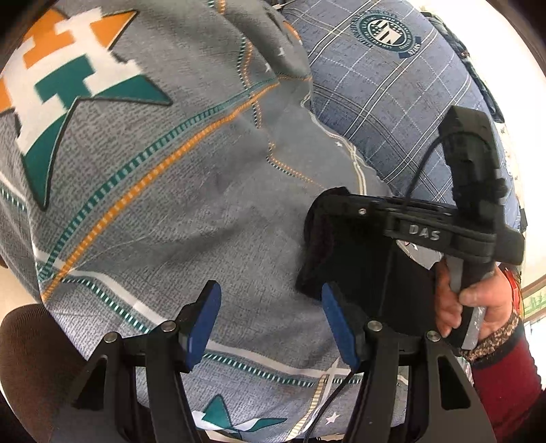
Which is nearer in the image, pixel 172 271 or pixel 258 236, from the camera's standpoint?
pixel 172 271

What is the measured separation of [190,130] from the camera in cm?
9.7

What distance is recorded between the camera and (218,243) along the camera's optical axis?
138 millimetres

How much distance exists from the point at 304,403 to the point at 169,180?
182 millimetres

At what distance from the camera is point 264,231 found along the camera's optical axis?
167 mm

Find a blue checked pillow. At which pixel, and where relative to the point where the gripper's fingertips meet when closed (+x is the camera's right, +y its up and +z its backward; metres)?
[392, 89], offset (0.261, 0.339, -0.192)

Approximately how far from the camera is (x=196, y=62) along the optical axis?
0.091 metres

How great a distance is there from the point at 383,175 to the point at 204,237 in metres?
0.471

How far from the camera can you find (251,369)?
0.117 metres

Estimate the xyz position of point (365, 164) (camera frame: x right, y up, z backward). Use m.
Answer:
(0.197, 0.137, -0.398)

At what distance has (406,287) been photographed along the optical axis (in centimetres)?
22.7

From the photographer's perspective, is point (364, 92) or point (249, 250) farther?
point (364, 92)

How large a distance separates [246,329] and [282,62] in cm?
26.0

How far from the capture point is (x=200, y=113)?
10.1 centimetres

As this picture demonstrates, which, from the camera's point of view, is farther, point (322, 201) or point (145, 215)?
point (322, 201)

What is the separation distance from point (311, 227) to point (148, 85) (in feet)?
0.530

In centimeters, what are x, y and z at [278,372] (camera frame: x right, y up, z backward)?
(0.4, -10.0, -12.3)

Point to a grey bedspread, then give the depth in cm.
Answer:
[171, 204], 9.8 cm

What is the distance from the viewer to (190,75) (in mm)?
88
